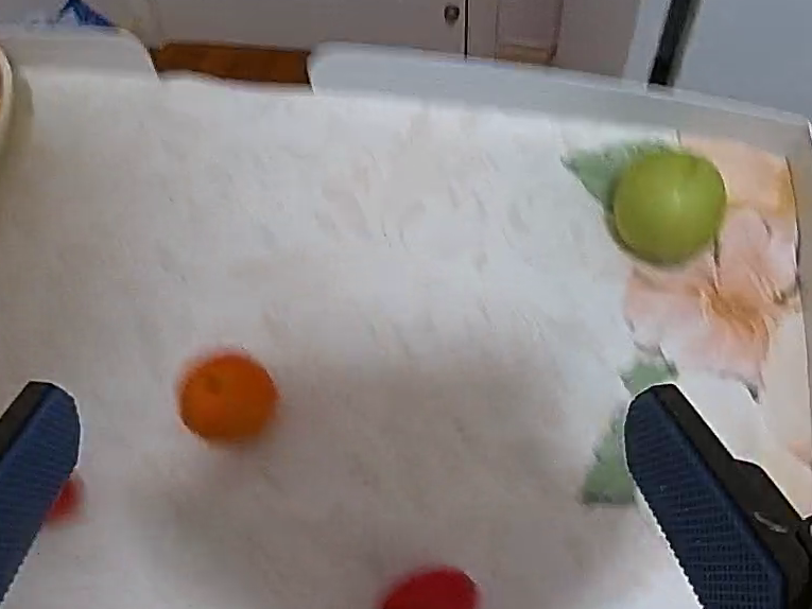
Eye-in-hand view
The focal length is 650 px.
To push the small orange at <229, 395> toward the green apple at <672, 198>, which side of the small orange at <229, 395> does my hand go on, left or right, from the camera's view?
(A) left (B) right
=> (A)
If a push sent the small orange at <229, 395> sliding away from the green apple, which direction would it head from the camera's viewpoint, left or right?
(A) left (B) right
=> (A)
